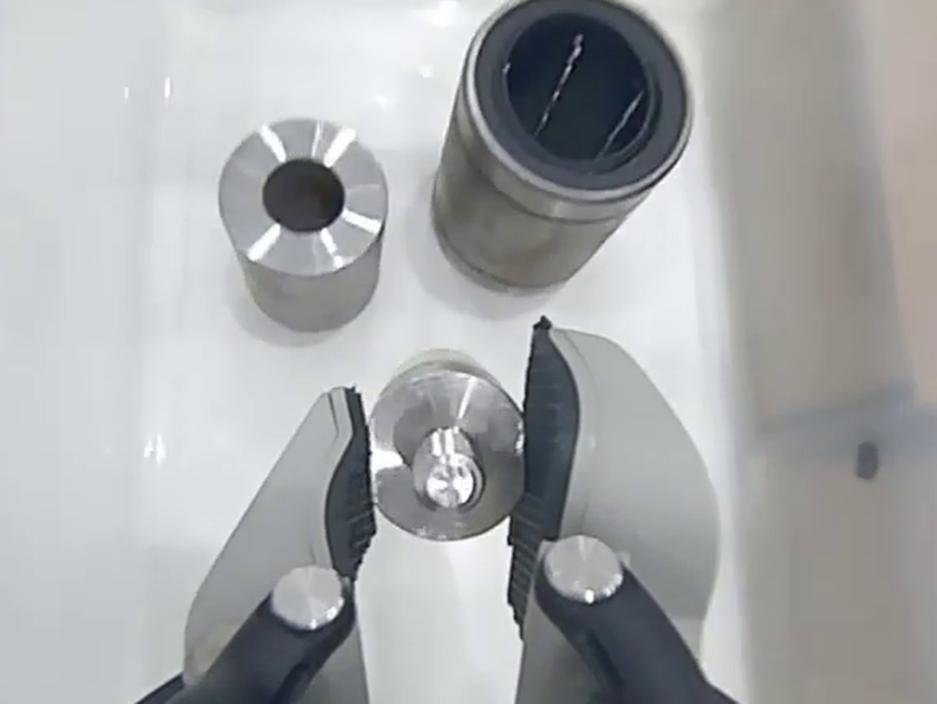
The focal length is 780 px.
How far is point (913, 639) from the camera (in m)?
0.162
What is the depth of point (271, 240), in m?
0.171
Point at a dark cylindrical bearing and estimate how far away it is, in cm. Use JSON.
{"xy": [569, 119], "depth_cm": 19.2}
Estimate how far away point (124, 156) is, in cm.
21.6
